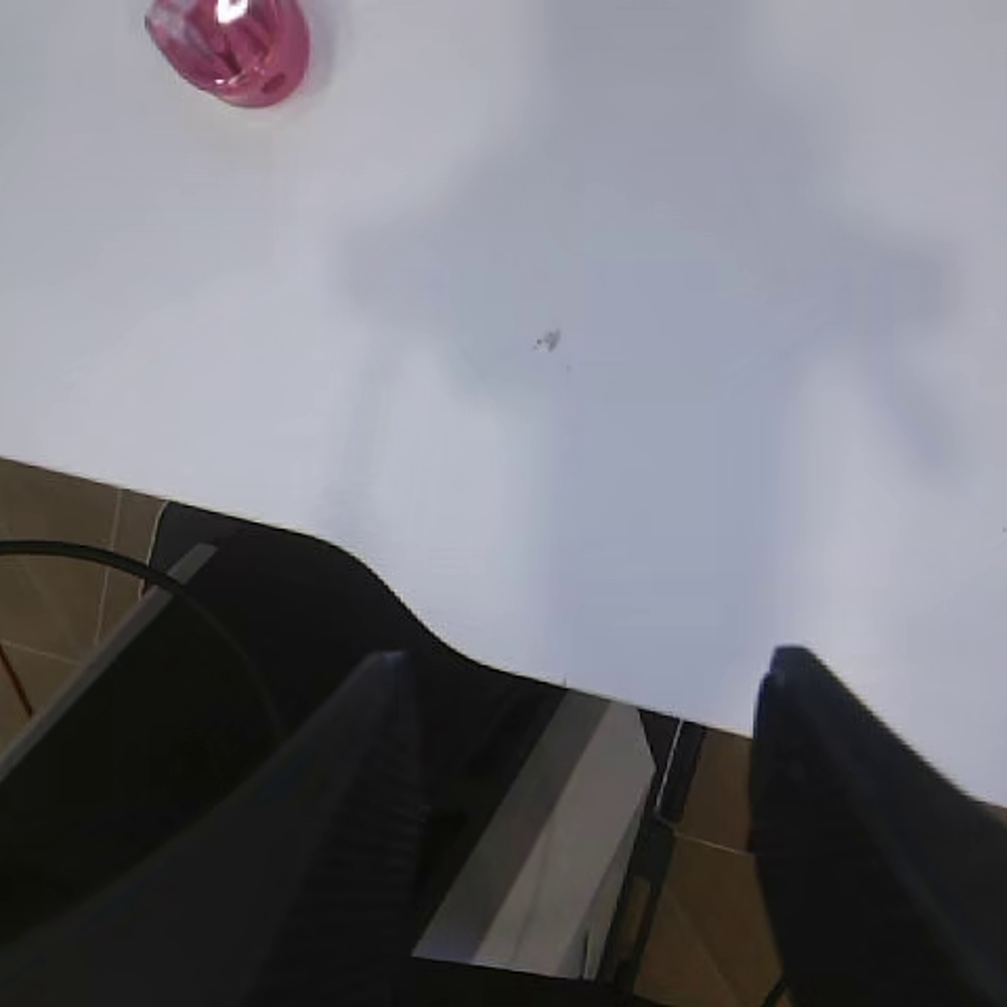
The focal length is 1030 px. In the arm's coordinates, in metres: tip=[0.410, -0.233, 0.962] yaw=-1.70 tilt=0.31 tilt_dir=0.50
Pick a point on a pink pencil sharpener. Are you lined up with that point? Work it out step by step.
Pink pencil sharpener: pixel (240, 51)
Spot straight below the gripper: (679, 444)
Offset right in the image ~ -0.119 m
Offset up in the image ~ 0.107 m
Image right, in the arm's axes = (cos(yaw), sin(yaw)) = (cos(-1.70), sin(-1.70)) = (-0.129, -0.992)
Image up, in the arm's axes = (-sin(yaw), cos(yaw)) = (0.992, -0.129)
Move = offset right * image right + offset up * image up = -0.119 * (-0.129, -0.992) + 0.107 * (0.992, -0.129) = (0.121, 0.104) m
Target = tip + move = (0.410, -0.233) + (0.121, 0.104) = (0.531, -0.129) m
Length of the move = sqrt(0.121**2 + 0.104**2) = 0.160 m
Lined up (within 0.02 m)? 0.160 >= 0.02, so no
